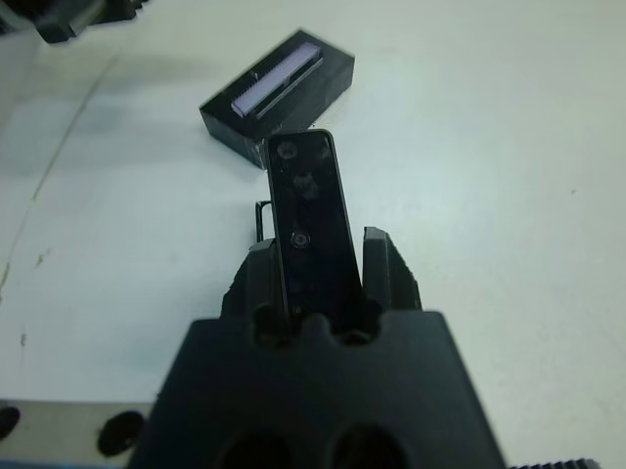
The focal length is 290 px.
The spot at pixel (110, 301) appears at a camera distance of 19.5 cm.
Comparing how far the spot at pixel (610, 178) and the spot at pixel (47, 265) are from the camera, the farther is the spot at pixel (610, 178).
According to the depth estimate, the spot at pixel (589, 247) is 22.4 cm from the camera.
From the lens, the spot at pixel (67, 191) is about 22.5 cm away.
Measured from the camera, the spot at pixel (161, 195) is 22.4 cm away.
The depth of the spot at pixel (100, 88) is 26.3 cm.
